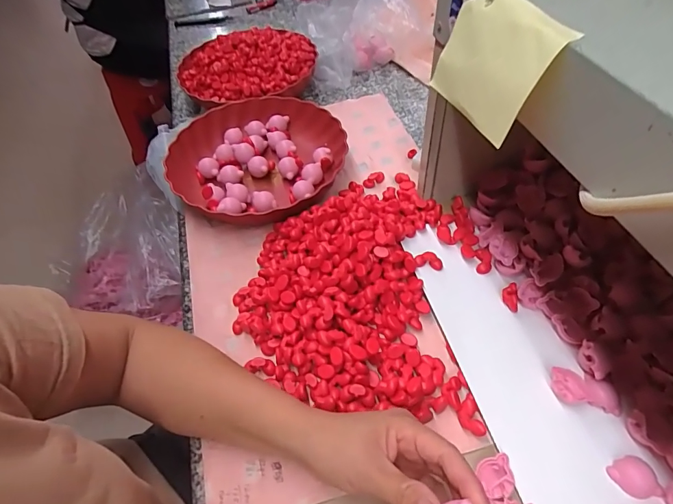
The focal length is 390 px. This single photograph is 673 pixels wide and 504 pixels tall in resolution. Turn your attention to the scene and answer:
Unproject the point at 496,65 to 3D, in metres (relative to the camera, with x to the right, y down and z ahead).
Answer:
(0.102, -0.119, 0.252)

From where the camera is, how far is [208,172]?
56.8 centimetres

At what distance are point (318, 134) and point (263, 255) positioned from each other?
0.768 ft

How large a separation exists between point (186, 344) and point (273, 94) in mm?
430

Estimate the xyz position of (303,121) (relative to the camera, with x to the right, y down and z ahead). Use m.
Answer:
(-0.053, -0.206, 0.623)

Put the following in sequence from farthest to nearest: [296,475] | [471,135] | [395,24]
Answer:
[395,24] → [471,135] → [296,475]

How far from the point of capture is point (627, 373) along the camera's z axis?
0.350 m

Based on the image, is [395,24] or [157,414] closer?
[157,414]

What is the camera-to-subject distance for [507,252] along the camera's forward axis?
422 millimetres

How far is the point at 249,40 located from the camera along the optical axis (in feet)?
2.249

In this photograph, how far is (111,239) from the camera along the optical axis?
1.290 m

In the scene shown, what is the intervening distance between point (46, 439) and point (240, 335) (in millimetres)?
209

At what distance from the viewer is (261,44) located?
0.671 m

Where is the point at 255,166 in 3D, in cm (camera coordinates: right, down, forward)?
(-11.4, -12.0, 55.7)

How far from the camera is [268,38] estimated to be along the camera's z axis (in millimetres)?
680

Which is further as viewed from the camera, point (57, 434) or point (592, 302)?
point (592, 302)

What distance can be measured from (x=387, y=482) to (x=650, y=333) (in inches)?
11.01

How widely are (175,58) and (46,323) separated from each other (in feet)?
2.529

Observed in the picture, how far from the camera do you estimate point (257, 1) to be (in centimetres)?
99.7

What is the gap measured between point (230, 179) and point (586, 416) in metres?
0.484

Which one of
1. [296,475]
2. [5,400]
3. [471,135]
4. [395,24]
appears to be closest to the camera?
[5,400]

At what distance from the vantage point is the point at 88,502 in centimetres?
23.1

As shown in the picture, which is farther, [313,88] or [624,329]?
[313,88]
